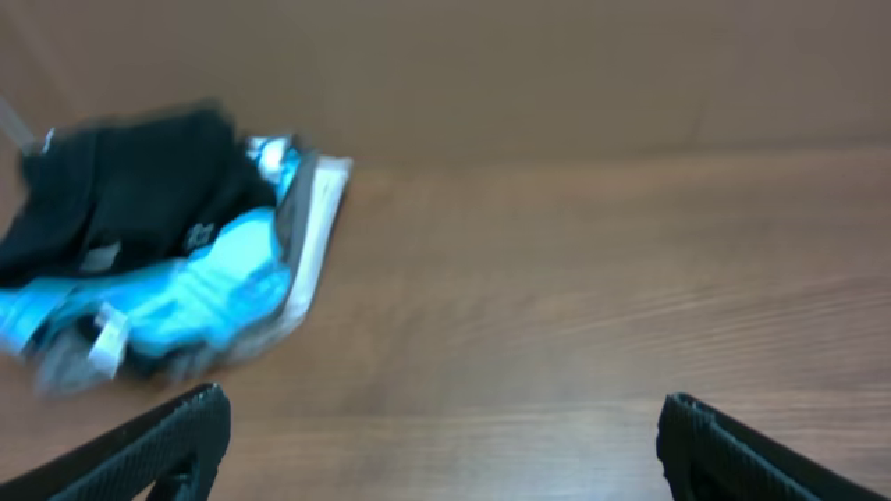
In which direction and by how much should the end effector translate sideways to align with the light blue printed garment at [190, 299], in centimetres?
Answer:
left 21
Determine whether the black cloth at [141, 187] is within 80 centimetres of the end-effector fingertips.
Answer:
Yes
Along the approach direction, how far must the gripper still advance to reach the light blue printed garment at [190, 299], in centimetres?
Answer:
24
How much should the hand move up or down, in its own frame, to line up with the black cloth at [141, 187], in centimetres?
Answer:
down 4
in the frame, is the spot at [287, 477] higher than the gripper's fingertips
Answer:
No
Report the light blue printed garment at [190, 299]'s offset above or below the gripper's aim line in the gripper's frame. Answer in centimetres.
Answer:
down 12
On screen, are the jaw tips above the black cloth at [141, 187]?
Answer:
No
